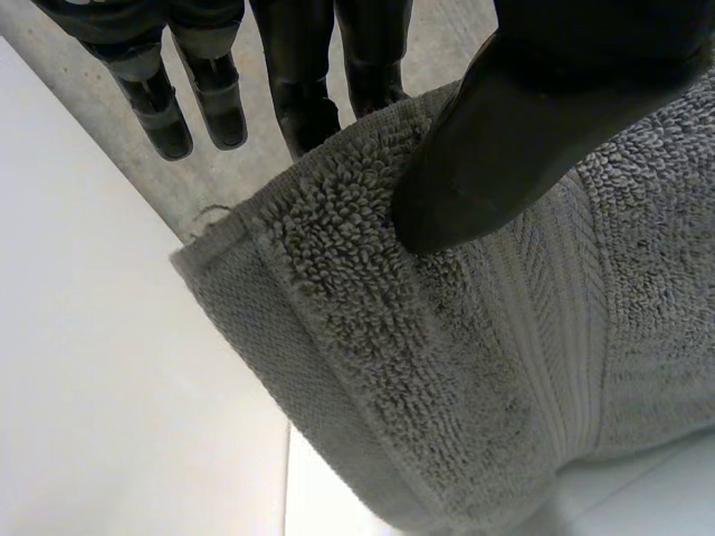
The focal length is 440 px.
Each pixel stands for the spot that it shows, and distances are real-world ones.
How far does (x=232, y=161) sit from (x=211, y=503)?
50.2cm

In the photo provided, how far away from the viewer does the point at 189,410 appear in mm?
432

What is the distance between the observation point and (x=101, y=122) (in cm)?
66.1

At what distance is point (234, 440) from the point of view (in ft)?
1.526

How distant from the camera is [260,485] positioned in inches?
17.71

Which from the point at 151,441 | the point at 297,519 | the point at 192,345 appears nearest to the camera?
the point at 151,441

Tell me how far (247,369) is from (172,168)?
1.114 feet

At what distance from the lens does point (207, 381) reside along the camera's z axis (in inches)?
19.58

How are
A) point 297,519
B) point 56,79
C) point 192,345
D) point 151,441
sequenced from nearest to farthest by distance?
point 151,441 < point 297,519 < point 192,345 < point 56,79

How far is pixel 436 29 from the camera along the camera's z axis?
0.684m

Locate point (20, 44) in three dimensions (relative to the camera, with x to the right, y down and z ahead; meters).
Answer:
(-0.484, -0.326, 0.624)

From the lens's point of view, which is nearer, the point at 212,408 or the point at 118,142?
the point at 212,408

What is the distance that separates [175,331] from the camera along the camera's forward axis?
511 mm

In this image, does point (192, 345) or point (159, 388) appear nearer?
point (159, 388)

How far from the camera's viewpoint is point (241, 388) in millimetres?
559

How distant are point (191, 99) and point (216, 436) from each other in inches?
19.51

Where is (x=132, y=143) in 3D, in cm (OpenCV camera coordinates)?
(-35.0, -19.9, 67.4)

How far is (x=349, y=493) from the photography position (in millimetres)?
415

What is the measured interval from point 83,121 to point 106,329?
42.4cm

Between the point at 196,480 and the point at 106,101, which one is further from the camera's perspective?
the point at 106,101

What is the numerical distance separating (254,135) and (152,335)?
36.8 centimetres

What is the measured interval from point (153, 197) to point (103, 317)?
1.118 feet

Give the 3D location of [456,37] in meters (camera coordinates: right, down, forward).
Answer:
(0.155, -0.372, 0.690)
